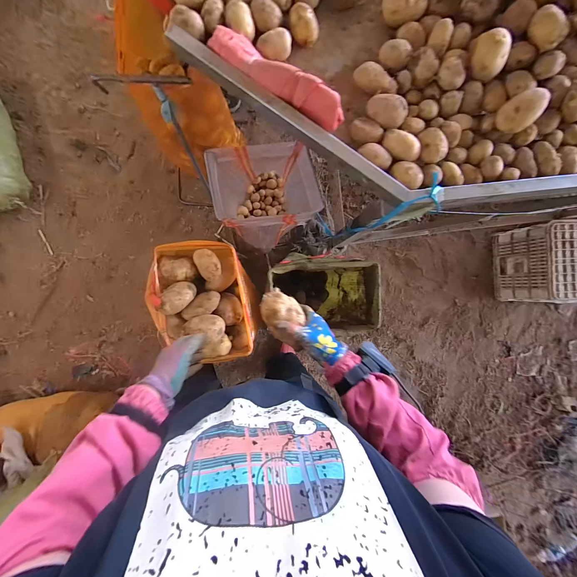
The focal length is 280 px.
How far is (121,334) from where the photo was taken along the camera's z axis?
4.323 feet

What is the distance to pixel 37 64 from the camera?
49.73 inches

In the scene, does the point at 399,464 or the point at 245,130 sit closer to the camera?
the point at 399,464

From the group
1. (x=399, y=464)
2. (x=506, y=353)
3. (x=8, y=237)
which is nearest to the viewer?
(x=399, y=464)

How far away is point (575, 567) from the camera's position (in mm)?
1585

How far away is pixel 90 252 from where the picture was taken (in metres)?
1.29

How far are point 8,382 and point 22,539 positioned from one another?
57.50 inches

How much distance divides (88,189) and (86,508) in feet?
4.61

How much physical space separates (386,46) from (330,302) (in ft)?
2.83

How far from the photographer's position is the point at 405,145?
1.779 ft

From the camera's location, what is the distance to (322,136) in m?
0.54

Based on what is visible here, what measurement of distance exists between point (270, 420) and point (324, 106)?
547mm

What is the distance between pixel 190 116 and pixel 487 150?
822 millimetres

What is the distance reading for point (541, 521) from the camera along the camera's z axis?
5.124ft

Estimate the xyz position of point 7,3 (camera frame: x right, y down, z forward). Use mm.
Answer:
(-1264, -1282, 1244)

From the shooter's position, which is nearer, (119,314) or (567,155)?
(567,155)

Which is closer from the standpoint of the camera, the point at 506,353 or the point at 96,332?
the point at 96,332

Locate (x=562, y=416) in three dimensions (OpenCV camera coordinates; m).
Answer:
(1.586, 0.739, 1.601)

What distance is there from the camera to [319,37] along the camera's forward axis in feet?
1.93

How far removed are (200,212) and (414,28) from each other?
1038 millimetres

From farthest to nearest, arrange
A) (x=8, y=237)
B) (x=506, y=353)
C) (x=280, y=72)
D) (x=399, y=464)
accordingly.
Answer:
(x=506, y=353) > (x=8, y=237) > (x=280, y=72) > (x=399, y=464)

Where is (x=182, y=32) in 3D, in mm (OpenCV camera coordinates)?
(-201, -487, 526)

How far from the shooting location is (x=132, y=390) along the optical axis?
42.9 cm
